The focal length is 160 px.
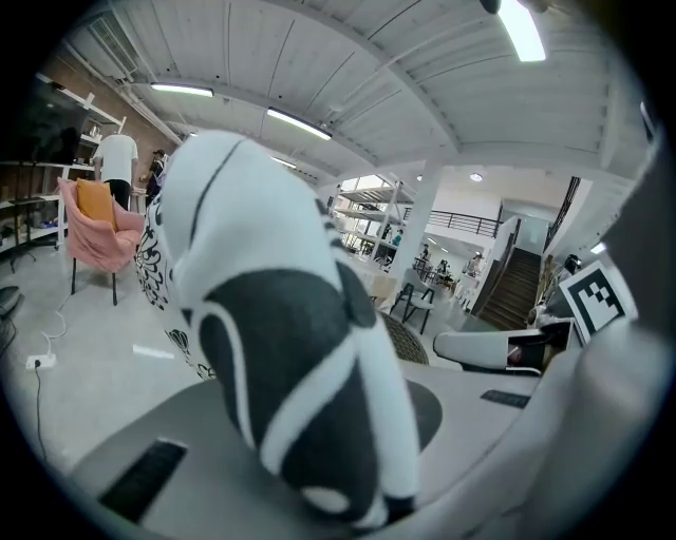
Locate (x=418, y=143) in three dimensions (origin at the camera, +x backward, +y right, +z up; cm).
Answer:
(-218.1, 143.6, 216.3)

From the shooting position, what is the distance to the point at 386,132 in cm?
222.0

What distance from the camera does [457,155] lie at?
5.802ft

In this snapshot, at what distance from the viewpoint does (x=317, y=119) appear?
7.649ft

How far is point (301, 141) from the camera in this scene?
3297mm

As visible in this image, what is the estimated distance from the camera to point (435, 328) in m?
2.140

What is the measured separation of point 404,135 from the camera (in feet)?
6.986

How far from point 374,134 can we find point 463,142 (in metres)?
1.537

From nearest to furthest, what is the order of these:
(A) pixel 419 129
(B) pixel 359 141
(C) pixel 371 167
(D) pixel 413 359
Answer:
1. (D) pixel 413 359
2. (A) pixel 419 129
3. (B) pixel 359 141
4. (C) pixel 371 167

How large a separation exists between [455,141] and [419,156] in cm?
78.9

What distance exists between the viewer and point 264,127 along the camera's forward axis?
2.767 metres

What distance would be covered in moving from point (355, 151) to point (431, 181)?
1.801 m

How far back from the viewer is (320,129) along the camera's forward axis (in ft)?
7.175

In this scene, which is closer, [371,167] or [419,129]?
[419,129]

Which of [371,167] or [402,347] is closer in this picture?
[402,347]

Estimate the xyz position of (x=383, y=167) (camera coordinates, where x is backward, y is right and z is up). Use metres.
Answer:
(-3.128, 1.058, 2.244)

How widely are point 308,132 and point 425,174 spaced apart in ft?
8.420
